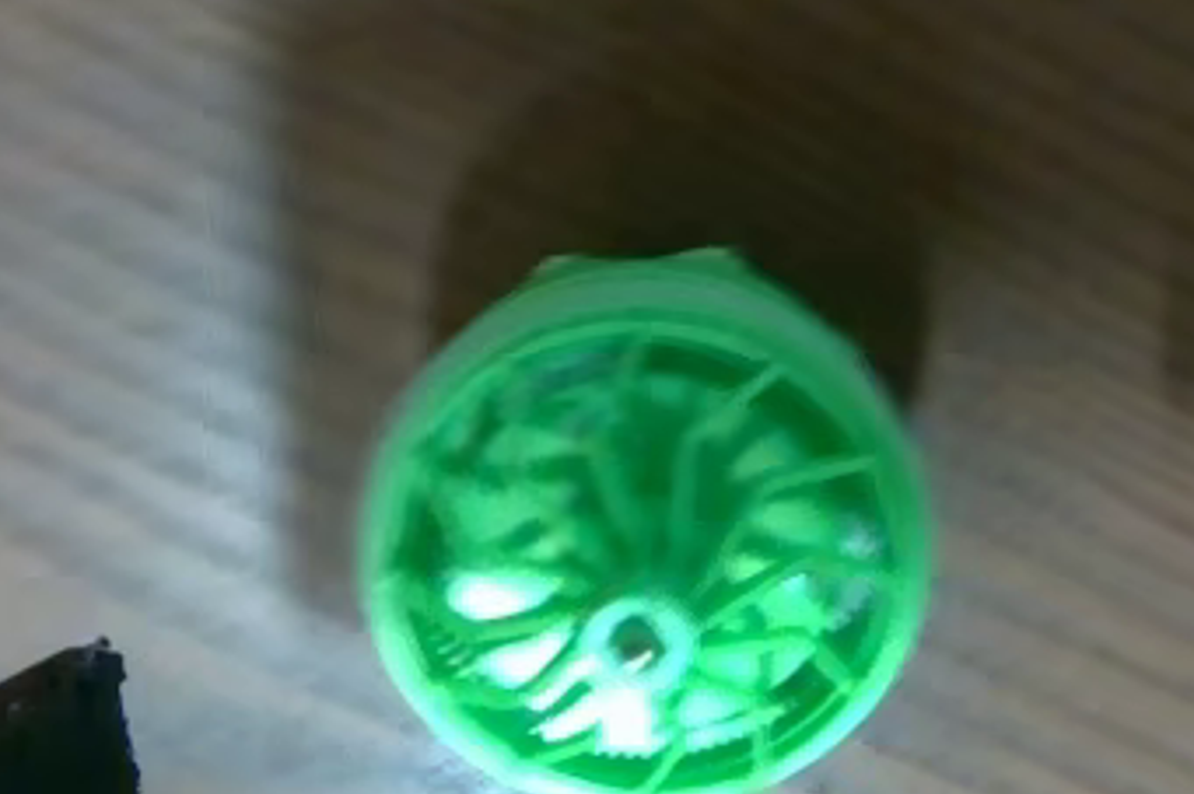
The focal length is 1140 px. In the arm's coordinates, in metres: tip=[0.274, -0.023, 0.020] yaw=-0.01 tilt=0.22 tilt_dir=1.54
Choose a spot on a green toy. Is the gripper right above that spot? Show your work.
Green toy: pixel (646, 515)
Spot straight below the gripper: (649, 696)
Offset right in the image: about 0.000 m
Offset up in the image: about 0.016 m
Image right, in the arm's axes = (cos(yaw), sin(yaw)) = (cos(-0.01), sin(-0.01)) = (1.000, -0.010)
Image up, in the arm's axes = (-sin(yaw), cos(yaw)) = (0.010, 1.000)
Move = offset right * image right + offset up * image up = 0.000 * (1.000, -0.010) + 0.016 * (0.010, 1.000) = (0.000, 0.016) m
New position = tip + move = (0.274, -0.023) + (0.000, 0.016) = (0.274, -0.007) m
Length of the move = sqrt(0.000^2 + 0.016^2) = 0.016 m
Lined up (within 0.02 m)? 0.016 < 0.02, so yes
